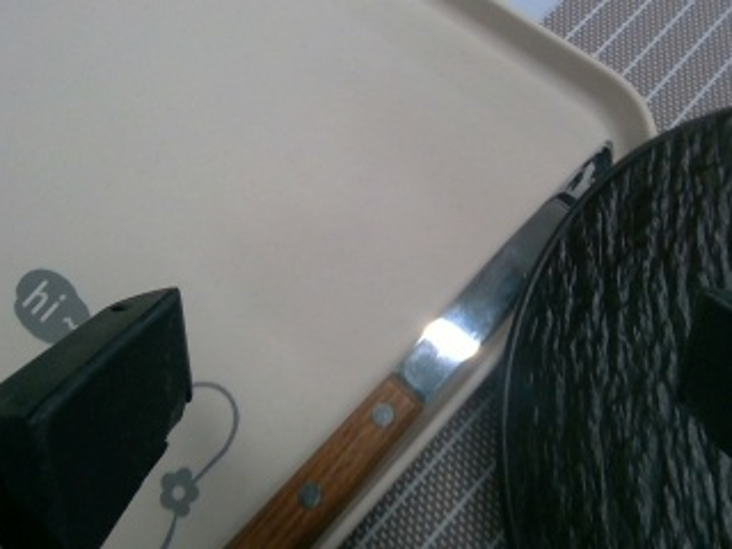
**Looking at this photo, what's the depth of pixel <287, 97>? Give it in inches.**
About 7.3in from the camera.

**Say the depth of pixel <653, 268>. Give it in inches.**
I'd say 5.4in.

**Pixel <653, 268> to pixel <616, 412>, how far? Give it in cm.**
~4.2cm

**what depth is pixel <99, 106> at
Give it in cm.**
Its depth is about 18.9cm.

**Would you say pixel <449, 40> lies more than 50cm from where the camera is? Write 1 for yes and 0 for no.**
0

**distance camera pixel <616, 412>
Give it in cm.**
The depth is 12.6cm.

